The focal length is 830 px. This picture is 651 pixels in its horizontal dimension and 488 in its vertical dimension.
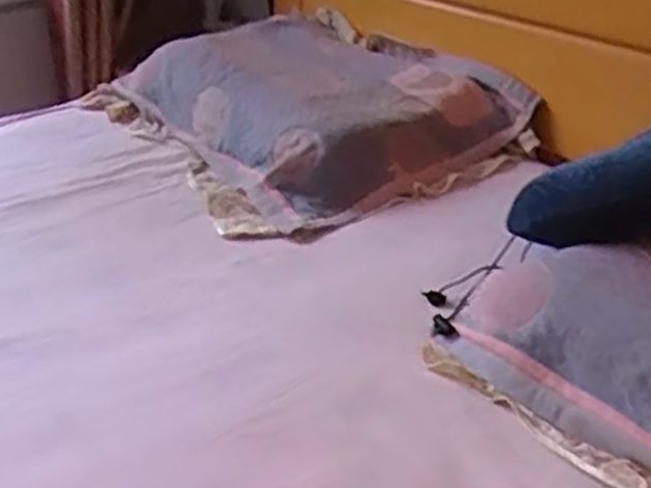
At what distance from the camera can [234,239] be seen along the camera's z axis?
1.13 m

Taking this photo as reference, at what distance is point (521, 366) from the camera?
0.80m

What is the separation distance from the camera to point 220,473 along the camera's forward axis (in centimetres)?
74.0

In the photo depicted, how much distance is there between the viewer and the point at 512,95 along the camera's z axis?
4.178 feet

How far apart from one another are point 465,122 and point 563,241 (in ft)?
1.45

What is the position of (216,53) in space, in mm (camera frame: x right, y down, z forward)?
(-191, -335, 1452)

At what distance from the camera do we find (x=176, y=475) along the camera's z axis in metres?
0.74

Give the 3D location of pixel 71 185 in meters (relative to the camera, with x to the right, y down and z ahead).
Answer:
(-0.406, -0.094, 1.328)

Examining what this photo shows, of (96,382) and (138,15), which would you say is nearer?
(96,382)

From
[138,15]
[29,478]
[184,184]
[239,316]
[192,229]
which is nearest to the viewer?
[29,478]

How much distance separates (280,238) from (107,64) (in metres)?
1.12

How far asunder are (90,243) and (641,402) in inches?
29.25

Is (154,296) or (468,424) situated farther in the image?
(154,296)

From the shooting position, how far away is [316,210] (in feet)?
3.79

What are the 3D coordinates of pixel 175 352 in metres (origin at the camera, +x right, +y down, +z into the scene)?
(-0.163, 0.118, 0.903)

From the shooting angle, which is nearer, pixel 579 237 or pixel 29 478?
pixel 29 478

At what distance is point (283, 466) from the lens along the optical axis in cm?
74.2

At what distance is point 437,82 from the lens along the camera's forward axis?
1304 millimetres

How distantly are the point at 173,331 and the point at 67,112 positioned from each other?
82.4 centimetres

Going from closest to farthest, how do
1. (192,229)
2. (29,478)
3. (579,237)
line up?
(29,478), (579,237), (192,229)

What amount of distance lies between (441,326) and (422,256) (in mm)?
148

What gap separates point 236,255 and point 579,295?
479mm

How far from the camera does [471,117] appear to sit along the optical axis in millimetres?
1272
